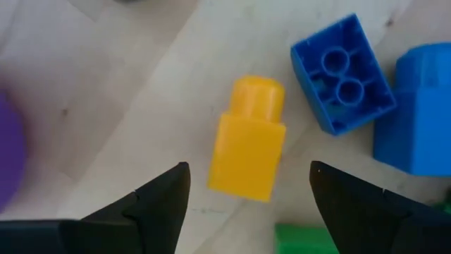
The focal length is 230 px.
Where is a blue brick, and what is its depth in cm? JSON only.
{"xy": [412, 130], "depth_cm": 10.3}
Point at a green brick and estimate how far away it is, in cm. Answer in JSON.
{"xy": [299, 240], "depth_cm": 12.4}
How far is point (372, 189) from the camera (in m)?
0.07
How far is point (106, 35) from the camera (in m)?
0.14
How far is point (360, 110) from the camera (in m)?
0.11
